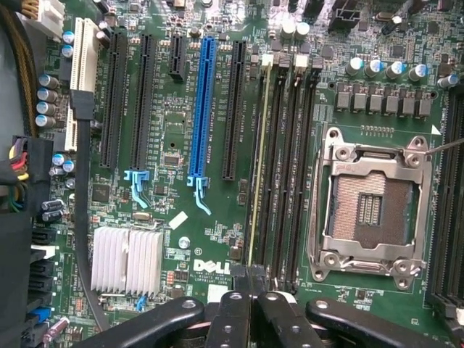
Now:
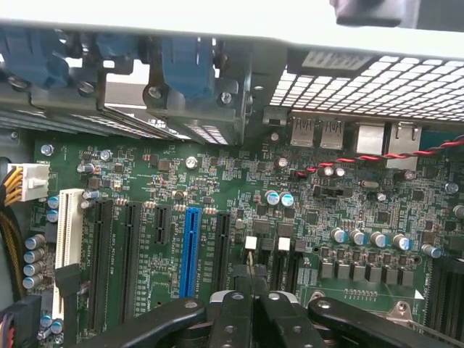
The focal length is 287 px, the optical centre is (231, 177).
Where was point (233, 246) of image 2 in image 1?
[248, 83]
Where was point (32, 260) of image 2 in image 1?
[45, 97]
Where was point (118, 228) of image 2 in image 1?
[133, 68]
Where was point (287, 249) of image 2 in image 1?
[304, 66]
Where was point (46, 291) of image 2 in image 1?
[59, 133]
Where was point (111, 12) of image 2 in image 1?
out of view
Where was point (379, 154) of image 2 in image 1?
out of view
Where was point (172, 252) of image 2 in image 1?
[186, 91]
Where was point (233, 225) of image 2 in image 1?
[249, 60]
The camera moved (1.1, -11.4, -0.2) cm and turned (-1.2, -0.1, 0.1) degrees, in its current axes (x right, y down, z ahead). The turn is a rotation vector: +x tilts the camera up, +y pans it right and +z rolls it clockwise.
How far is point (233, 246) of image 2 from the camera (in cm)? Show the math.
Same point in image 1: (248, 83)
Lens distortion: small
Corrected for the turn = (248, 83) rotated by (1.2, 0.1, -0.1) degrees = (248, 76)
Shift in y = 76 - 246 = -170 px
Pixels from centre = 76 - 177 = -101 px
Depth = (focal length * move down - pixels from centre * move ahead) / shift = (287 * (-11.4) - (-101) * (-0.2)) / (-170) = (-3271.8 - 20.2) / (-170) = -3292 / (-170) = 19.4 cm
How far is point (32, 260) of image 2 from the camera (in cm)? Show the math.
Same point in image 1: (45, 97)
Lens distortion: small
Corrected for the turn = (45, 97) rotated by (1.2, 0.1, -0.1) degrees = (44, 91)
Shift in y = 91 - 260 = -169 px
Pixels from centre = 91 - 177 = -86 px
Depth = (focal length * move down - pixels from centre * move ahead) / shift = (287 * (-11.4) - (-86) * (-0.2)) / (-169) = (-3271.8 - 17.2) / (-169) = -3289 / (-169) = 19.5 cm
